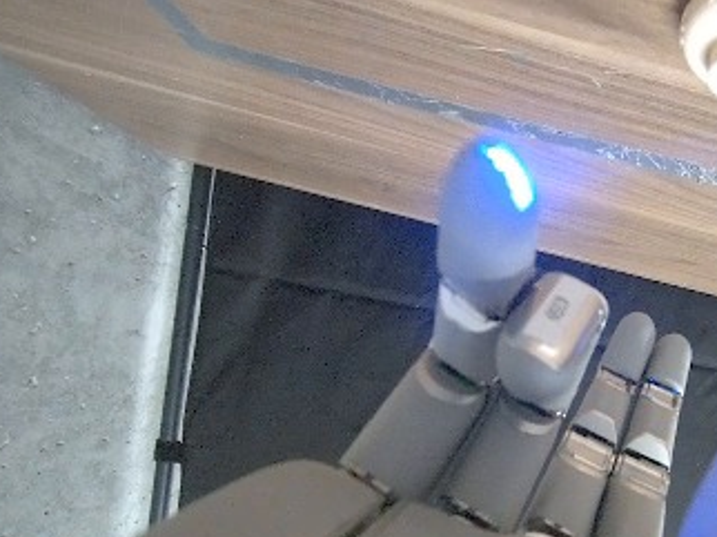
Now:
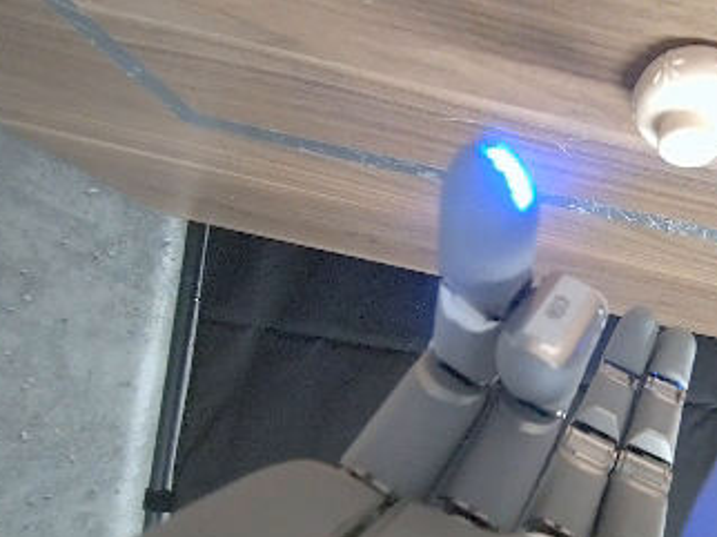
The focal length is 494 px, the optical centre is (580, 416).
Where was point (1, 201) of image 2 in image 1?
[2, 135]
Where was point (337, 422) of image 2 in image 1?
[347, 377]
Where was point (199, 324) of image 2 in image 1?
[206, 273]
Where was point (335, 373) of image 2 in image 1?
[345, 327]
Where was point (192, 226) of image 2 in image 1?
[198, 170]
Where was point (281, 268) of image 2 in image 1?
[292, 216]
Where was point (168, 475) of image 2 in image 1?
[178, 426]
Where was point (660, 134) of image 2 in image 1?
[709, 62]
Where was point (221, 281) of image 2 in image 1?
[229, 228]
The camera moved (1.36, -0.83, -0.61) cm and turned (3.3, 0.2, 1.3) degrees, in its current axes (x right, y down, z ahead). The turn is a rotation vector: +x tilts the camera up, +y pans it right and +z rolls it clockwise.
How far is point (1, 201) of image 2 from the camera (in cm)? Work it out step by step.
In image 1: (2, 135)
Lens distortion: small, but non-square pixels can throw off triangulation
Depth by eye ≈ 40.8 cm
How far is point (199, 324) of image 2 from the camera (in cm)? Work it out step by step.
In image 1: (206, 273)
Lens distortion: small, but non-square pixels can throw off triangulation
Depth by eye ≈ 60.2 cm
